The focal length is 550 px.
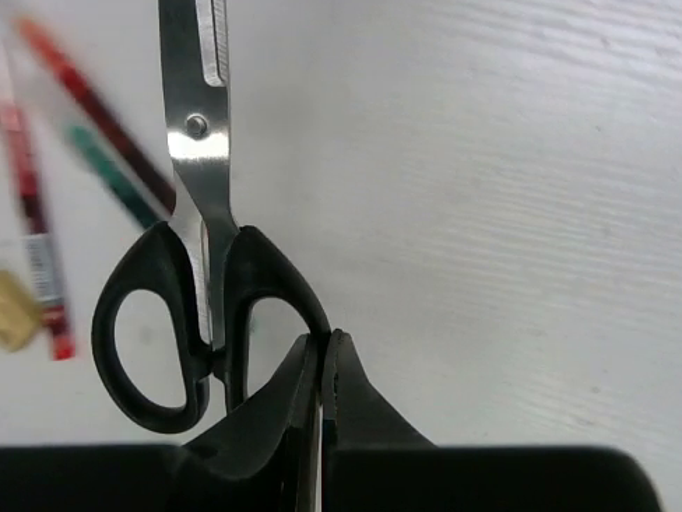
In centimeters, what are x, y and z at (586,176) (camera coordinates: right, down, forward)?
(8.9, -2.9, 20.0)

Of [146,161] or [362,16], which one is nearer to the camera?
[362,16]

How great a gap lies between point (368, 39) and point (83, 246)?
151mm

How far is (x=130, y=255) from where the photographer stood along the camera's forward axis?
0.448ft

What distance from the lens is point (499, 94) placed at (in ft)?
0.662

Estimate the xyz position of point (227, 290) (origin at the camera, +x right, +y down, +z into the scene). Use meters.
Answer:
(-0.028, 0.008, 0.135)

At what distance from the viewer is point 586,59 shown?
19.4 centimetres

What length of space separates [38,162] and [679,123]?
25.7 cm

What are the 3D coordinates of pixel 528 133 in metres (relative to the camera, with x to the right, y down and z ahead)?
(0.069, -0.045, 0.202)

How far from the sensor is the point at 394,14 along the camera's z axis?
20.5cm

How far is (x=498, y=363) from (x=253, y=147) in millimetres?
130

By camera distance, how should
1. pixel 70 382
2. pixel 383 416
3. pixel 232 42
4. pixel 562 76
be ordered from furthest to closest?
pixel 70 382, pixel 232 42, pixel 562 76, pixel 383 416

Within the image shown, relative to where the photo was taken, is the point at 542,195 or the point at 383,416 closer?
the point at 383,416

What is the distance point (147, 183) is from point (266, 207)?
0.169ft

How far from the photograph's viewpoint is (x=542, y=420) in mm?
218

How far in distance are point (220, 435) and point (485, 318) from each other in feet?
0.507

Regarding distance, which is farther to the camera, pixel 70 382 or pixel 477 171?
pixel 70 382

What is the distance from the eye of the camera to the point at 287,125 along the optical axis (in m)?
0.219

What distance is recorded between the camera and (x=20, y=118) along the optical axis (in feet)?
0.786

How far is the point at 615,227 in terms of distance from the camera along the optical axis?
0.201 metres

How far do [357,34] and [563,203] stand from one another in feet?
0.326

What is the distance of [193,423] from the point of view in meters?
0.150

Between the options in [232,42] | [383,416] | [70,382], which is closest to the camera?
[383,416]
